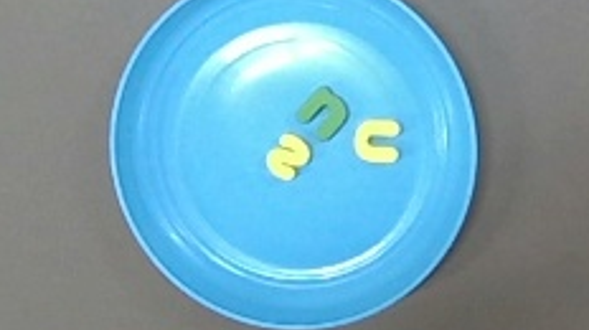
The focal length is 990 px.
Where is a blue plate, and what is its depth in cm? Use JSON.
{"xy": [293, 133], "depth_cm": 53.8}
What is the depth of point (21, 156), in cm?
55.9
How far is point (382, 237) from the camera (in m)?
0.542
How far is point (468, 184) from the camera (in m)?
0.519
